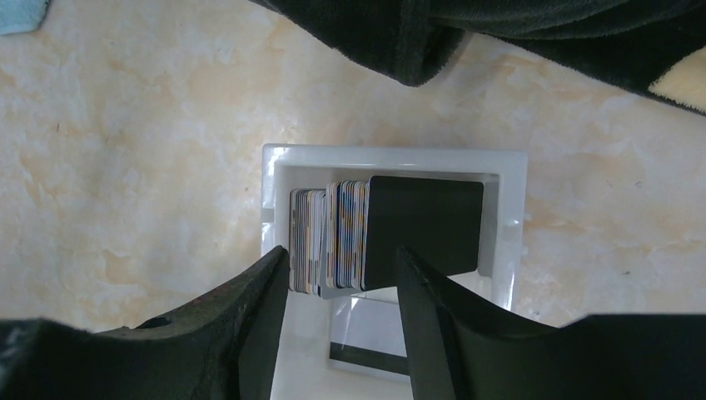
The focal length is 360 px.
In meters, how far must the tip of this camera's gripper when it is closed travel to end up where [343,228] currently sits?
0.029

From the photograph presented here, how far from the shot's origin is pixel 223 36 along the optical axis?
26.4 centimetres

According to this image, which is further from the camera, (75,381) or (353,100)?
(353,100)

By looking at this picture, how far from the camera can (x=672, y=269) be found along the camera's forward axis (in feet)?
0.658

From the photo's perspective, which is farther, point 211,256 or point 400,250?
point 211,256

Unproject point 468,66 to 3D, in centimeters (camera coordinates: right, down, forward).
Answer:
(7.1, -8.4, 22.1)

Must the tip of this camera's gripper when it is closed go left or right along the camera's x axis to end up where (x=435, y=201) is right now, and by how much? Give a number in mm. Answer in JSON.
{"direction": "right", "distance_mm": 47}

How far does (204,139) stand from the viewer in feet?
0.900

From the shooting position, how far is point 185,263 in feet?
0.942

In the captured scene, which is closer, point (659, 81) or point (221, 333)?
point (221, 333)

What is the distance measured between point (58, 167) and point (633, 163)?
43.6cm

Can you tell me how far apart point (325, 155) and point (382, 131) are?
0.081 meters

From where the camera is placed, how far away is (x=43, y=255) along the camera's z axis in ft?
1.078

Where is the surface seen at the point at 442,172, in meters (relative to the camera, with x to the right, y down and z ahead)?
(0.040, -0.013, 0.160)

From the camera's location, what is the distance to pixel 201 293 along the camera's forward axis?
28.5cm

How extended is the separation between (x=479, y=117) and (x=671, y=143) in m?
0.103

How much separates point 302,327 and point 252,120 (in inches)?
6.12

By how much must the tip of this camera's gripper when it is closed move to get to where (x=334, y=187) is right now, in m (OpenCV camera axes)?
(-0.005, -0.028, 0.028)

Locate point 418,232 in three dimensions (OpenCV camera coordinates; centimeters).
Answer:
(3.4, 1.5, 18.7)

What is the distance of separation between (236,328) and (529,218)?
19.3 cm

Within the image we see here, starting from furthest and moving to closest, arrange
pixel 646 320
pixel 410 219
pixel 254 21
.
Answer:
pixel 254 21, pixel 410 219, pixel 646 320

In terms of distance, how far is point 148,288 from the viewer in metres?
0.299

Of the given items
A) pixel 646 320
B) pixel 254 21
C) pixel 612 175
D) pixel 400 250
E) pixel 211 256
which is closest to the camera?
pixel 646 320

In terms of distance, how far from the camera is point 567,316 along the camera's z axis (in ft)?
0.710

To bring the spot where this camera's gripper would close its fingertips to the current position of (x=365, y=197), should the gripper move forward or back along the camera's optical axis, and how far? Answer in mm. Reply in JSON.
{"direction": "forward", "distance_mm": 22}

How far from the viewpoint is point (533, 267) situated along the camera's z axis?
220mm
